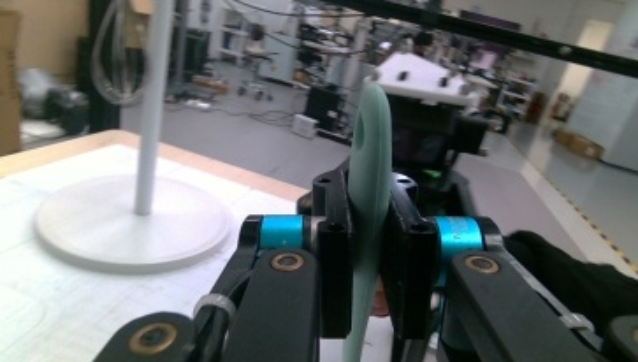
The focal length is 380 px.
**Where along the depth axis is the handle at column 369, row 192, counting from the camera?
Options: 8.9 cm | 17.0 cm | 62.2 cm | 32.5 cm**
8.9 cm

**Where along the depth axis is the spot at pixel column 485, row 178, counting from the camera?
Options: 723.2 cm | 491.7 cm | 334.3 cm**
334.3 cm

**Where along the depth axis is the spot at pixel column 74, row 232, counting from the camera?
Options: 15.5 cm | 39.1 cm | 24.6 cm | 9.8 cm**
39.1 cm

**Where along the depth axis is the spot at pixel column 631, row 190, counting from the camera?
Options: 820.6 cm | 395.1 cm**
395.1 cm

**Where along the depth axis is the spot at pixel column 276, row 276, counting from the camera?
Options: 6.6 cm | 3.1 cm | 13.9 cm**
6.6 cm

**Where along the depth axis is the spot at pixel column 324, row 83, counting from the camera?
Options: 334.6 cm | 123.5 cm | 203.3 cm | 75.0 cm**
334.6 cm

